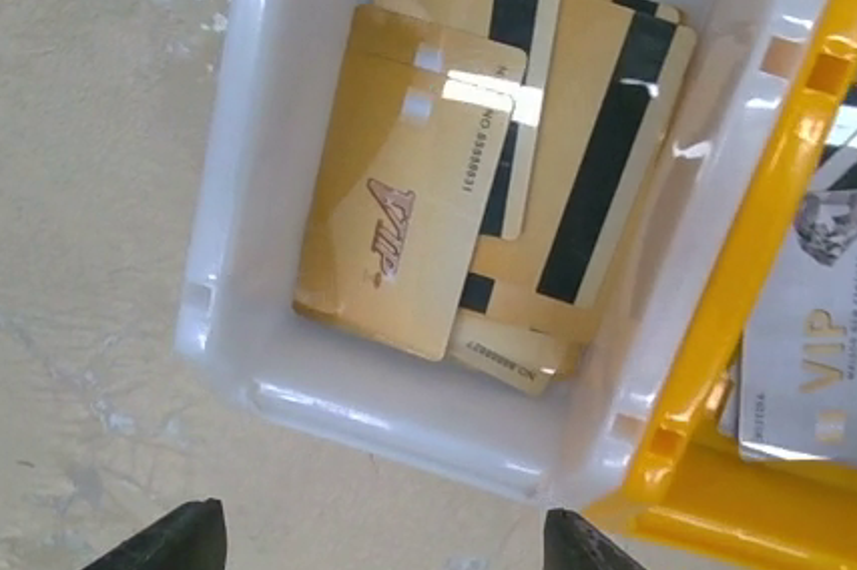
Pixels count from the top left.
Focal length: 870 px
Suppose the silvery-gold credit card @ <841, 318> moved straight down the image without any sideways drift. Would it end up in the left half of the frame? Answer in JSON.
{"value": "no"}
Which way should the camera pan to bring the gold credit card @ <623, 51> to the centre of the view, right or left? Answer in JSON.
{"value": "right"}
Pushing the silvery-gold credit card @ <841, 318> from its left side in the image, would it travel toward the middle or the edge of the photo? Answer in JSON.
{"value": "the edge"}
